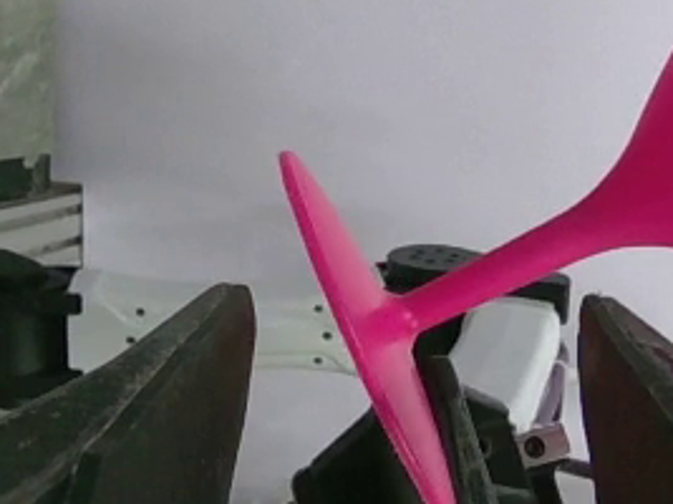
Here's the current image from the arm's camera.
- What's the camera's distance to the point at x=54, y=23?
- 87.4 cm.
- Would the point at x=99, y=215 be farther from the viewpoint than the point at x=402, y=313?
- Yes.
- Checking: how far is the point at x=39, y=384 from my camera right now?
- 62.0 cm.
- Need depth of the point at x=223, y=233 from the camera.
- 93.1 cm.
